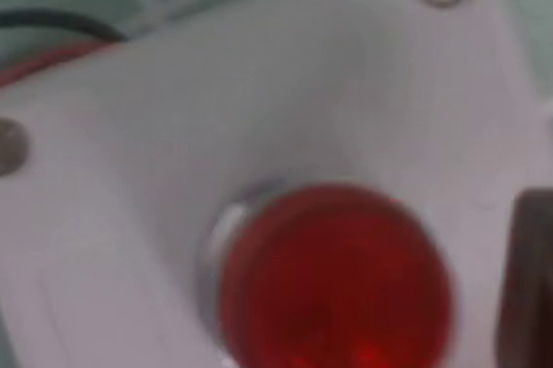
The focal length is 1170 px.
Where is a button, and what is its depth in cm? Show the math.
Pixel: (331, 296)
Opposite edges: (206, 253), (447, 343)
Apparent span = sqrt((447 - 206)^2 + (343 - 253)^2) = 257 px
Real span ≈ 2.9 cm
Depth = focal length * real span / apparent span = 1170 * 2.9 / 257 = 13.2 cm
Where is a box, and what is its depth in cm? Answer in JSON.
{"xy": [96, 220], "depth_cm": 14.2}
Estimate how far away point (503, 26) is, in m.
0.15
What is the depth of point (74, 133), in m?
0.14
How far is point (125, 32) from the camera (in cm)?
20.5
